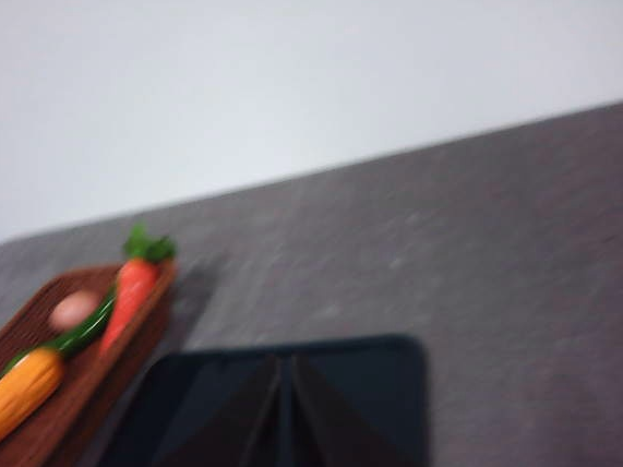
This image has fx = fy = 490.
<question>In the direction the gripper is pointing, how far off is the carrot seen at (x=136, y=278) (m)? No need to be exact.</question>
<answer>0.36</answer>
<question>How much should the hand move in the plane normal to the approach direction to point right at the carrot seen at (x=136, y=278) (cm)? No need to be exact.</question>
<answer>15 to the left, 14 down</answer>
